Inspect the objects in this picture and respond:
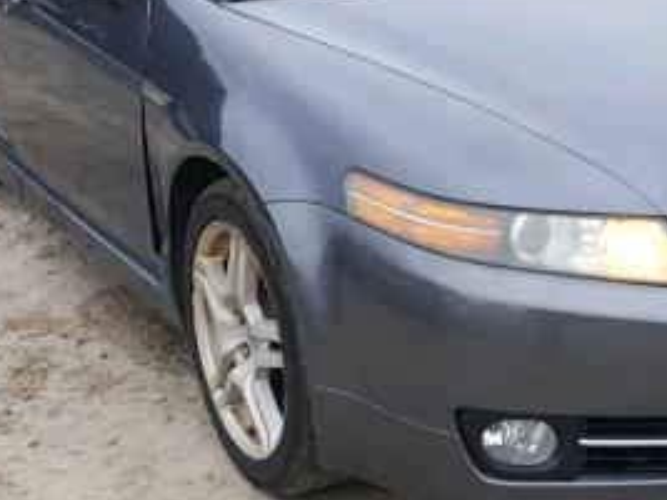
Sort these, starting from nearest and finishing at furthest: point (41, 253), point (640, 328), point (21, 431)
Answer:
point (640, 328), point (21, 431), point (41, 253)

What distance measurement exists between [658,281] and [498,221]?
31cm

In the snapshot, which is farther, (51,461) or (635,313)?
(51,461)

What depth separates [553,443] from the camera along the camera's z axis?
2.88 m

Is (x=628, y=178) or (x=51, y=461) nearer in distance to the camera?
(x=628, y=178)

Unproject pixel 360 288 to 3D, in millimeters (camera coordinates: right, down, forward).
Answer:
(53, 72, 2955)

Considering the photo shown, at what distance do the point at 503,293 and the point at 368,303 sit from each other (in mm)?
289

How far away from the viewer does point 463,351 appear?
2.82m

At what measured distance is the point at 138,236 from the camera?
3935 millimetres

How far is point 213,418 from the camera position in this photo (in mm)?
3701

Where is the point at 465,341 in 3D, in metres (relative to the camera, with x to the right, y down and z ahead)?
(0.24, 0.16, 2.81)

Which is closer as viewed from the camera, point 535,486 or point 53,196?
point 535,486

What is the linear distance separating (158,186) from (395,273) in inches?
39.5

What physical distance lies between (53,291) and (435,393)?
2349mm

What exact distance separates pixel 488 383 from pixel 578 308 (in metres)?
0.22

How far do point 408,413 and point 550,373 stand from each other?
32cm

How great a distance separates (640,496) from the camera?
285 cm

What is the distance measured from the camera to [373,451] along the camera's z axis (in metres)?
3.06

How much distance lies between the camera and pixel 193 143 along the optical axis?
345 cm

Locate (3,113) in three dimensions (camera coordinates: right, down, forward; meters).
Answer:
(-1.02, -0.42, 4.90)

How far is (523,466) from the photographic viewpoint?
9.53 feet

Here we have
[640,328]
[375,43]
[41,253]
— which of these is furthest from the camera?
[41,253]

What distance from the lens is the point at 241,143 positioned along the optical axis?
10.7 feet
